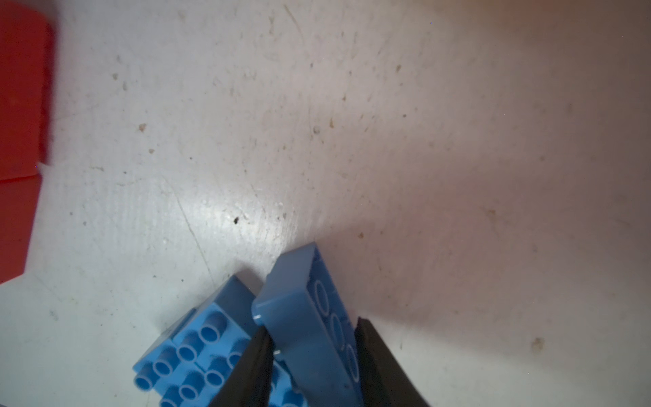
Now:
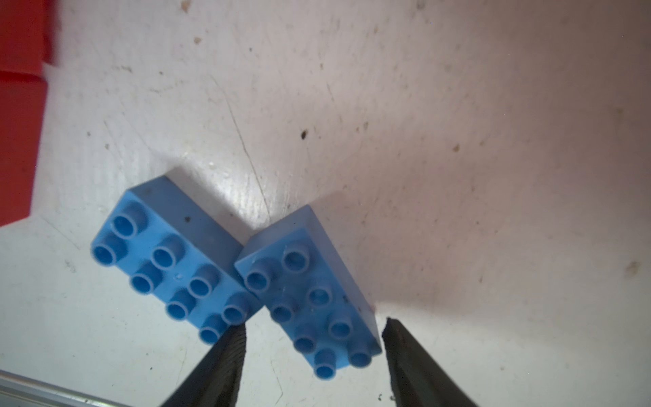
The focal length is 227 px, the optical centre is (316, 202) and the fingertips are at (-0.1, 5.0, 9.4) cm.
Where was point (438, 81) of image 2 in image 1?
[339, 185]
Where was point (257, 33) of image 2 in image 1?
[195, 147]
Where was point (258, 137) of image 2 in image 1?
[200, 221]
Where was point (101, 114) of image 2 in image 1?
[80, 199]
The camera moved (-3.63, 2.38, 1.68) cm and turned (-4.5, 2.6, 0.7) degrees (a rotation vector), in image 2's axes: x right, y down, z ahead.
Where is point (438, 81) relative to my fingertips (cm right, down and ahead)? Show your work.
Match in image 1: (339, 185)
Lens distortion: small
Without the rotation = (339, 185) rotated by (4.5, -2.6, -0.7) degrees = (328, 167)
Parallax in x = 328 - 438 = -110 px
Pixels from centre = 328 - 316 = 12 px
Depth = (focal length × move right - pixels from centre × move ahead) / parallax = (227 × (-3.63) - 12 × 1.68) / (-110) = (-824.01 - 20.16) / (-110) = -844.17 / (-110) = 7.7 cm
Right of the camera ≈ 4.2 cm
Down from the camera ≈ -3.8 cm
From the fingertips = (right, down, depth) - fingertips = (4.2, -3.8, 7.7) - (-0.1, 5.0, 9.4) = (4.3, -8.8, -1.7) cm
Between the fingers? no
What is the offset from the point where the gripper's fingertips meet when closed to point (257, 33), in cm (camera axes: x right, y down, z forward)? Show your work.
Match in image 1: (195, 147)
Lens distortion: small
Without the rotation = (195, 147) rotated by (4.5, -2.6, -0.7) degrees = (178, 128)
Parallax in y = 128 - 33 = 95 px
Pixels from centre = 128 - 202 = -74 px
Depth = (focal length × move down - pixels from centre × move ahead) / parallax = (227 × 2.38 - (-74) × 1.68) / 95 = (540.26 - (-124.32)) / 95 = 664.58 / 95 = 7.0 cm
Right of the camera ≈ -1.8 cm
Down from the camera ≈ -4.9 cm
From the fingertips = (right, down, depth) - fingertips = (-1.8, -4.9, 7.0) - (-0.1, 5.0, 9.4) = (-1.7, -9.9, -2.4) cm
Between the fingers? no
